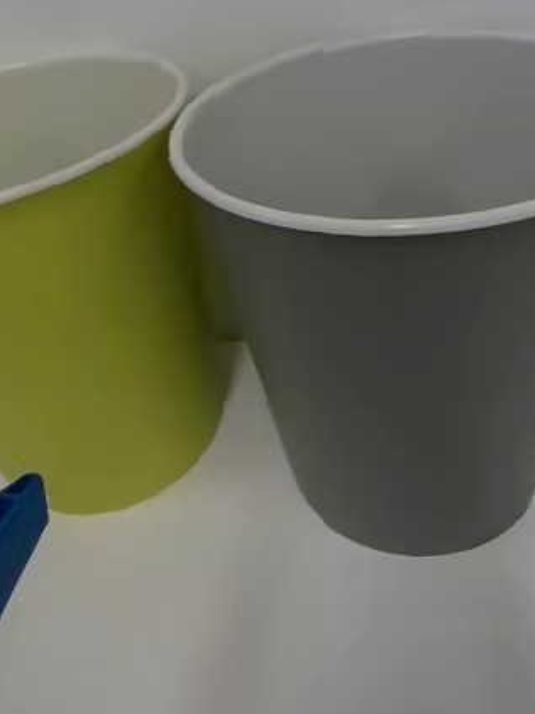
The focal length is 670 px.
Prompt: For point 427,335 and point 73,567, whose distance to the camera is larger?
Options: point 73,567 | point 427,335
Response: point 73,567

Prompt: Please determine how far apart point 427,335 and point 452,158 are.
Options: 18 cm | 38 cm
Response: 18 cm

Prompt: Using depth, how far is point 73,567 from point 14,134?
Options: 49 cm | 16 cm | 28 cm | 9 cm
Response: 28 cm

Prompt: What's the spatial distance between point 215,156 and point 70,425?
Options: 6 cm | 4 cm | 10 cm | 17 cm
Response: 17 cm

